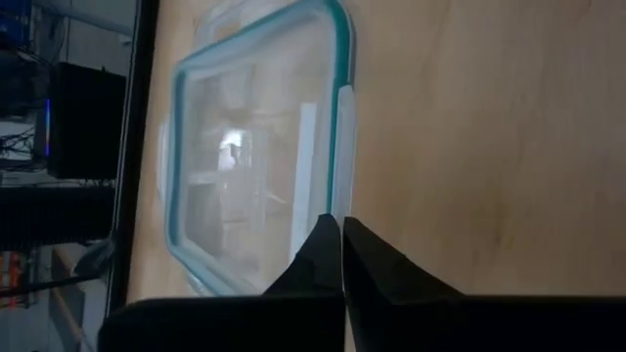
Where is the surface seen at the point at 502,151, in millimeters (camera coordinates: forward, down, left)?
(146, -13, -87)

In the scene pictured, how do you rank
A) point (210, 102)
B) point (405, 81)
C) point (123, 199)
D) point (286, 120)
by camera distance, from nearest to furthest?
point (405, 81), point (286, 120), point (210, 102), point (123, 199)

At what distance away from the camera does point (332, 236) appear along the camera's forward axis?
0.294 feet

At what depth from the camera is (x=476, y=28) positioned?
154 millimetres

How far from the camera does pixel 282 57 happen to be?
233mm

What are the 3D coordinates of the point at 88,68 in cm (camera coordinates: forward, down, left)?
(177.3, -62.0, 128.2)

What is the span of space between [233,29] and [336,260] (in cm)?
26.3

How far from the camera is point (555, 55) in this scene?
13.4 centimetres

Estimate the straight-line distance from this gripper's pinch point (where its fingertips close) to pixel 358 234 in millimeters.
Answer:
19

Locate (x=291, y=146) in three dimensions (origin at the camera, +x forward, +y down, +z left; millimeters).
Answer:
(220, -22, 16)

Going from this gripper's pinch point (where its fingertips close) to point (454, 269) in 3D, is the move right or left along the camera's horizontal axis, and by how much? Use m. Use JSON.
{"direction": "right", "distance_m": 0.059}

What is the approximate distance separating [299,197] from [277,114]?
0.211 feet

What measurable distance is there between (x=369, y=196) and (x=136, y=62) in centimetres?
34.5

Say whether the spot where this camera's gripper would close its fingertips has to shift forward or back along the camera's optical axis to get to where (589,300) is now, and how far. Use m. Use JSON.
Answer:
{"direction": "back", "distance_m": 0.073}

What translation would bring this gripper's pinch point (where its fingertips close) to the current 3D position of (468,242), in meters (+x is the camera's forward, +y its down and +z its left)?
(0.043, 0.012, -0.064)

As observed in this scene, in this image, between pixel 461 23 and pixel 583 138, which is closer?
pixel 583 138

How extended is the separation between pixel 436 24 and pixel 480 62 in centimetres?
3.3

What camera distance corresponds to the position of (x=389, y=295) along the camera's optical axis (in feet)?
0.200

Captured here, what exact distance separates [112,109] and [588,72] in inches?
86.71

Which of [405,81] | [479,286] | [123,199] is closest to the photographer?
[479,286]

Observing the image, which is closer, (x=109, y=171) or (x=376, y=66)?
(x=376, y=66)

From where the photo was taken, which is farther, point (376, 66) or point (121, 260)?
point (121, 260)

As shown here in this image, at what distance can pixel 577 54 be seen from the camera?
13.0 cm

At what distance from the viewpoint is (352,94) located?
0.198m

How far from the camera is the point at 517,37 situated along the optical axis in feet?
0.470

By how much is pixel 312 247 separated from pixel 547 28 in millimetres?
143

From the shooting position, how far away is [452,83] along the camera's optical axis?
0.161 metres
